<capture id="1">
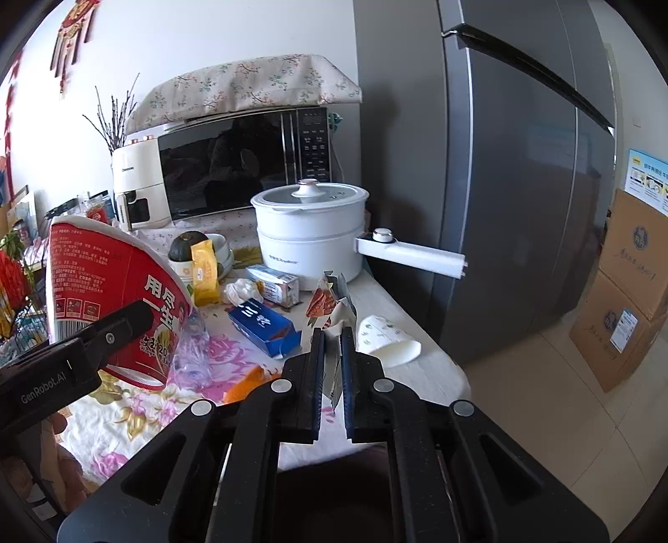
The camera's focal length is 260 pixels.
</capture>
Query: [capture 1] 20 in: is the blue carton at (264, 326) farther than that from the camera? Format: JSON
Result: {"estimate": false}
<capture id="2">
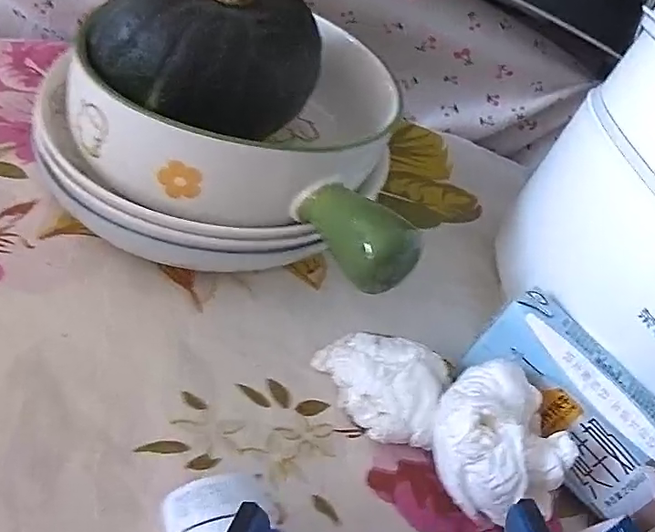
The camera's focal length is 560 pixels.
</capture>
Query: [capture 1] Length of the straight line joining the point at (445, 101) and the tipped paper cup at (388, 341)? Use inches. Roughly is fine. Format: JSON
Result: {"estimate_in": 17}
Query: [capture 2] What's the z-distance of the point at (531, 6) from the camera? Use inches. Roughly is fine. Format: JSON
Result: {"estimate_in": 13}
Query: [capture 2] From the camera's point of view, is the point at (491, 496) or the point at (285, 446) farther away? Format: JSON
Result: {"estimate": "point at (285, 446)"}
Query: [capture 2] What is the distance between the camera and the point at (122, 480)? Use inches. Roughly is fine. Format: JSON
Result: {"estimate_in": 7}
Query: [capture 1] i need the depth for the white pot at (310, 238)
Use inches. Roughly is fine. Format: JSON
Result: {"estimate_in": 17}
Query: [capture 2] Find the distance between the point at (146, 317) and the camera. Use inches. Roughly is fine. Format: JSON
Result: {"estimate_in": 9}
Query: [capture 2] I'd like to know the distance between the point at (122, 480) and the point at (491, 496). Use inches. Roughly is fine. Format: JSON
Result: {"estimate_in": 5}
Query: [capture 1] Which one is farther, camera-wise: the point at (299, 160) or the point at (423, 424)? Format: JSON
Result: {"estimate": "point at (299, 160)"}
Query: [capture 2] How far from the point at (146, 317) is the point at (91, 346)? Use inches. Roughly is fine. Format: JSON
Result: {"estimate_in": 1}
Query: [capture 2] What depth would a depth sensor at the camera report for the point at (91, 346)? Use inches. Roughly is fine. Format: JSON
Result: {"estimate_in": 8}
